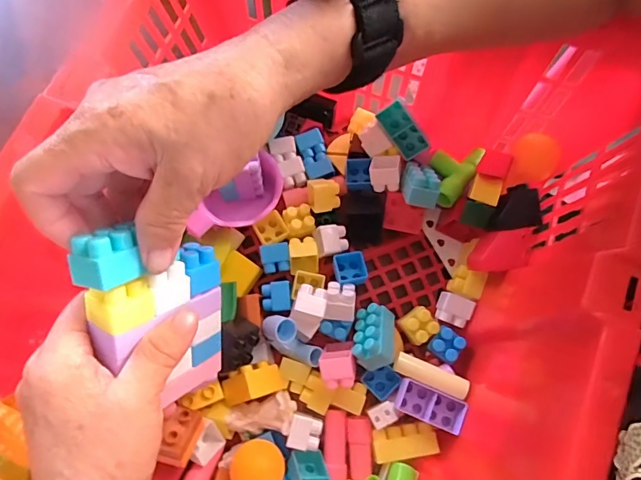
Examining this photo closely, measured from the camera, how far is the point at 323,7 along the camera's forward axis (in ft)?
0.646

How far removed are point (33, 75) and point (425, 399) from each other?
49.7 cm

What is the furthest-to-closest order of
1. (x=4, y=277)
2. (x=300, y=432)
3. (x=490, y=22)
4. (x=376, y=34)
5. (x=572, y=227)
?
(x=300, y=432)
(x=572, y=227)
(x=4, y=277)
(x=490, y=22)
(x=376, y=34)

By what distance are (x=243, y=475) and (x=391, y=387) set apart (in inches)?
5.05

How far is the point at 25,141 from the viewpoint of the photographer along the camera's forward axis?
263mm

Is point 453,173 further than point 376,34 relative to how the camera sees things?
Yes

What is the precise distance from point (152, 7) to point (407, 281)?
0.281m

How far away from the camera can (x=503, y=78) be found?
1.112 feet

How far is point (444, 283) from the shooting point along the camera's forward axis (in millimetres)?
391

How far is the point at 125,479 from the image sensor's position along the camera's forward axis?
192 mm

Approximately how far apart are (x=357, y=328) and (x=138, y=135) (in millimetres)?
233

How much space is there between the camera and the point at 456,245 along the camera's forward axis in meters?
0.396

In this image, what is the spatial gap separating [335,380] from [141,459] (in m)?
0.162

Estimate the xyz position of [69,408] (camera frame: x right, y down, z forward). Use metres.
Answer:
(-0.109, 0.074, 0.196)

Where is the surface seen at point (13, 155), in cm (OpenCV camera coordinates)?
(-17.8, -4.9, 26.1)

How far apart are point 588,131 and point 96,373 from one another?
0.343 meters

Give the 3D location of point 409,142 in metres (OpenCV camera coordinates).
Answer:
(0.075, -0.083, 0.390)

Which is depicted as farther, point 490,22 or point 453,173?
point 453,173

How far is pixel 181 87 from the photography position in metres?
0.185

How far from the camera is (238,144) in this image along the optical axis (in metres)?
0.196

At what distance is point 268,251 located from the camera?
373 mm

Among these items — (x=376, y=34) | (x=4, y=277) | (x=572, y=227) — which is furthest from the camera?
(x=572, y=227)

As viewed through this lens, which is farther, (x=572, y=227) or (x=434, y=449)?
(x=434, y=449)
